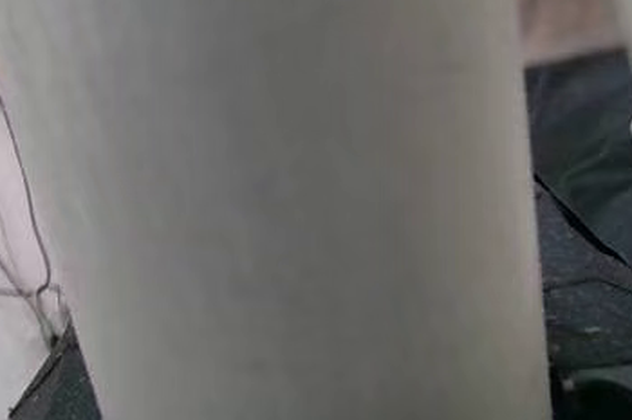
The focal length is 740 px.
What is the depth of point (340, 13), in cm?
5.0
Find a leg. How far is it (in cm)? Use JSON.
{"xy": [271, 121], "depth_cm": 5.2}
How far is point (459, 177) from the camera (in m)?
0.06
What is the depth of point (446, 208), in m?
0.06
